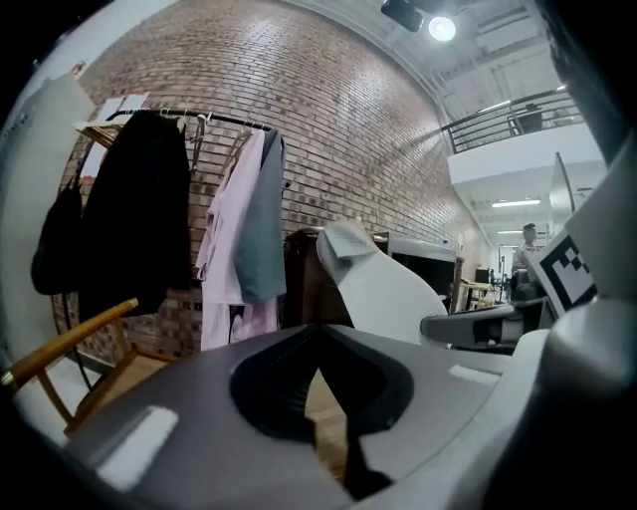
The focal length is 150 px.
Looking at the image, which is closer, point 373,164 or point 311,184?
point 311,184

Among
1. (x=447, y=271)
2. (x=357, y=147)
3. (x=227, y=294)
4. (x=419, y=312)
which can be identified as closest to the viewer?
(x=419, y=312)

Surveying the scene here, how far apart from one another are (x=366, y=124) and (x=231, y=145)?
1.185 meters

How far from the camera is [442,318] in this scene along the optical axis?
0.133 m

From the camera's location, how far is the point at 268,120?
28.74 inches

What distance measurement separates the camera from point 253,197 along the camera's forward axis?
1.091ft

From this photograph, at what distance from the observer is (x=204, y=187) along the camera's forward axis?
2.023 feet

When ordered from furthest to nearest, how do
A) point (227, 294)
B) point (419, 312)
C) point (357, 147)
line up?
point (357, 147)
point (227, 294)
point (419, 312)

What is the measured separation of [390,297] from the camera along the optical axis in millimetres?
190

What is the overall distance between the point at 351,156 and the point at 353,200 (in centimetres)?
35.8

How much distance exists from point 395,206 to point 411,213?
0.287m

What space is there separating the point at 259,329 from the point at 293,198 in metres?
0.693

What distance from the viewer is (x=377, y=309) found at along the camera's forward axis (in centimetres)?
19.6

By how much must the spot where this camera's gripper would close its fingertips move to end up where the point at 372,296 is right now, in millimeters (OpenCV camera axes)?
(70, 9, 98)

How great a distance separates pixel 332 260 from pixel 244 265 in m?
0.196

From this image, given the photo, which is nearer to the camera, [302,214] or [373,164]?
[302,214]

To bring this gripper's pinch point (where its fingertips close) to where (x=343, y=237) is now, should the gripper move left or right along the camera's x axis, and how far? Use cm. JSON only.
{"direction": "right", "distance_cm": 3.6}

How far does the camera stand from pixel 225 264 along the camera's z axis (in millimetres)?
302

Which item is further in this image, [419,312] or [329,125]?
[329,125]

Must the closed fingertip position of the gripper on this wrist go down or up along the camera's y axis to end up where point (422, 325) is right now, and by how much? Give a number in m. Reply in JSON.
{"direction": "down", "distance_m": 0.033}

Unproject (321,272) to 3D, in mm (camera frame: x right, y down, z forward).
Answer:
(10, 61, 481)

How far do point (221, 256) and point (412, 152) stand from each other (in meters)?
2.127

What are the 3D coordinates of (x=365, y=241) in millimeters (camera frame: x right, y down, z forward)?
(78, -20, 245)

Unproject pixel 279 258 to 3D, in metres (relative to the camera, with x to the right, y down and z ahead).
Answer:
(-0.102, 0.012, 0.378)

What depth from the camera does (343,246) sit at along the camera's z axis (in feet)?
0.836

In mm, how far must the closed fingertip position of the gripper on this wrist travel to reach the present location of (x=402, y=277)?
136

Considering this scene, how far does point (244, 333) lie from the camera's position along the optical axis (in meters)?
0.414
